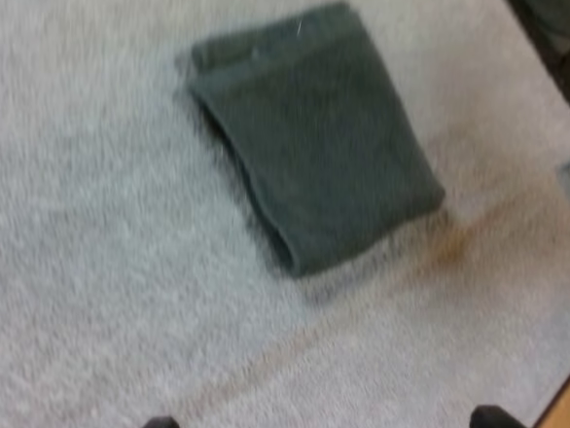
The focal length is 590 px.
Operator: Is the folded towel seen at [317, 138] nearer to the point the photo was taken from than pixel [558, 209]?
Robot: Yes.
